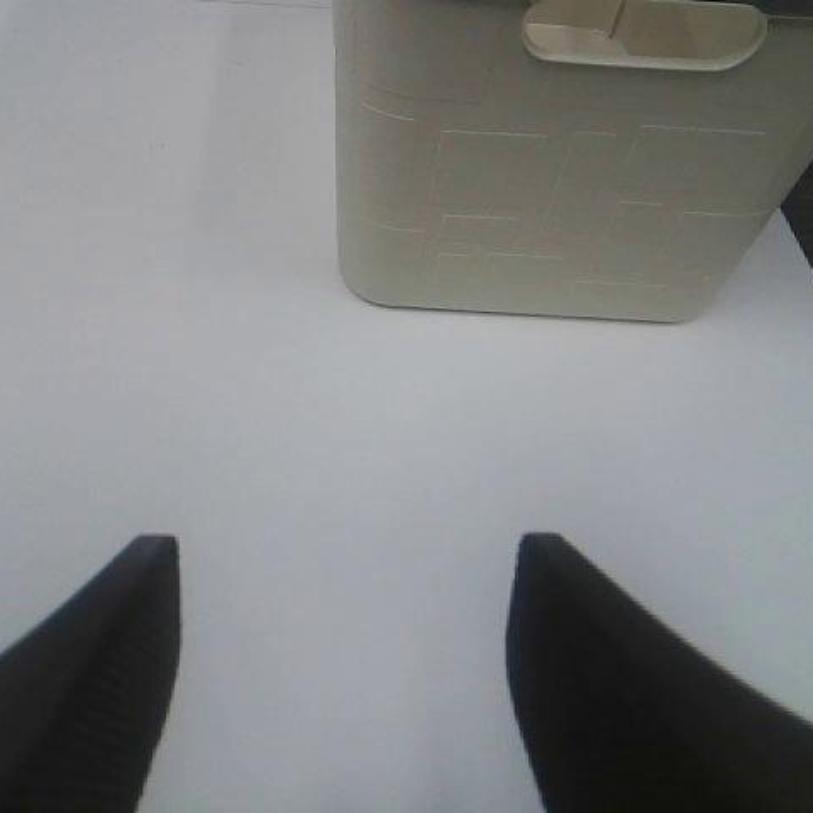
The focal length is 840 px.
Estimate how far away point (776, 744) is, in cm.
7.0
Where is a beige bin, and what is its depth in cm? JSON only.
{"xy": [551, 156], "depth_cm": 35.9}
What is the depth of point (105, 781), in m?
0.087
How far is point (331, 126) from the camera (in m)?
0.546
